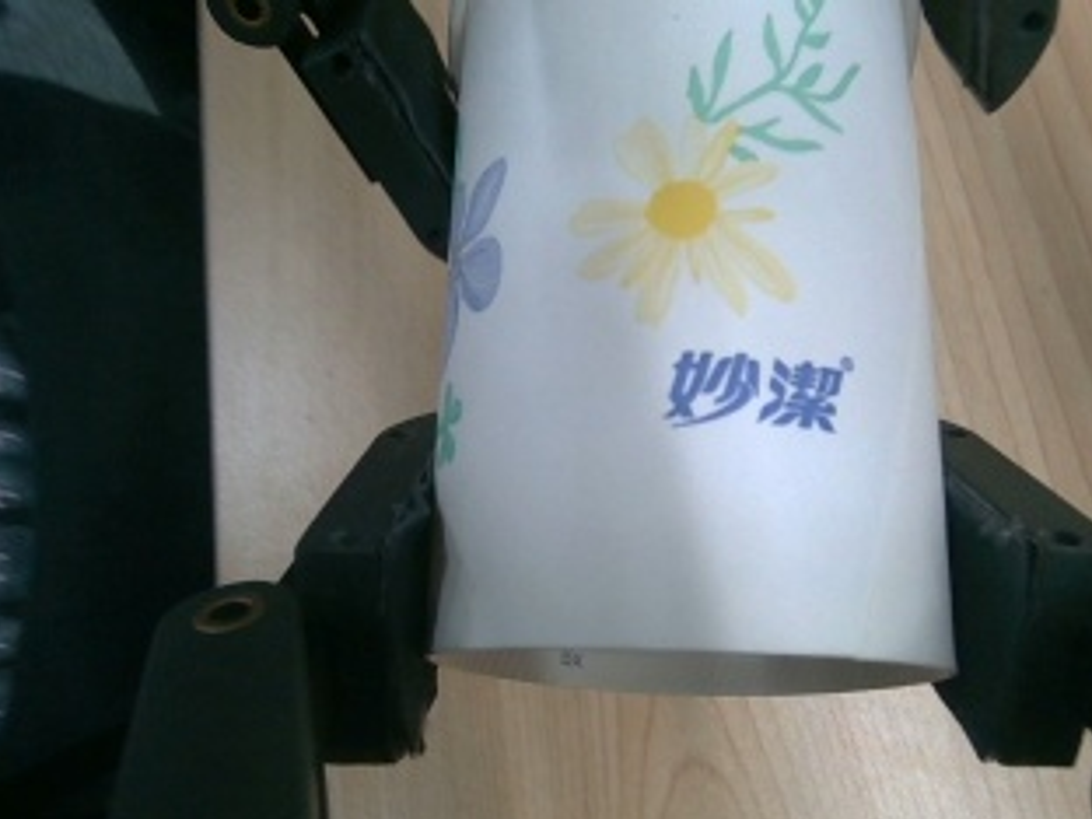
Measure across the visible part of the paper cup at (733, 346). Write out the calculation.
True span ~ 4.7 cm
Endpoints: (449, 346), (929, 346)
Apparent span = 929 - 449 = 480 px
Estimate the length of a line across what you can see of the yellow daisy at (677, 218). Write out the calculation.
True span ~ 1.6 cm
Endpoints: (583, 234), (760, 206)
Apparent span = sqrt((760 - 583)**2 + (234 - 206)**2) = 179 px
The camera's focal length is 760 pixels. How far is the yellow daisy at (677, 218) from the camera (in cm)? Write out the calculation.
Distance = focal length * true span / apparent span = 760 * 1.6 / 179 = 6.8 cm
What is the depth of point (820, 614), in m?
0.064
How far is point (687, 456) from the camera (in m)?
0.065
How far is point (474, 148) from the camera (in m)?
0.079
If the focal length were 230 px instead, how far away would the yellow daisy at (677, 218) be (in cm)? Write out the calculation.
Distance = focal length * true span / apparent span = 230 * 1.6 / 179 = 2.1 cm
